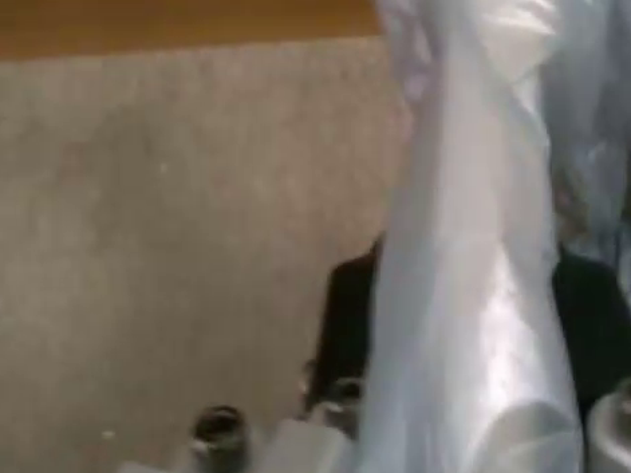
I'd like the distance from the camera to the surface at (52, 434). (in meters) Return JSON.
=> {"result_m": 0.311}
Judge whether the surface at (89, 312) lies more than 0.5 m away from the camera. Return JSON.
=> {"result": false}
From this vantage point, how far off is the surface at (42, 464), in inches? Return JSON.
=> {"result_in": 12.1}
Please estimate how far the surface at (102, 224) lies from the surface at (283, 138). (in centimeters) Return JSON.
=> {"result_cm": 10.3}
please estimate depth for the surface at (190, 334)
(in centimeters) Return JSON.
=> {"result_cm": 32.4}
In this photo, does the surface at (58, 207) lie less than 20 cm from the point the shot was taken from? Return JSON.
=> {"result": false}
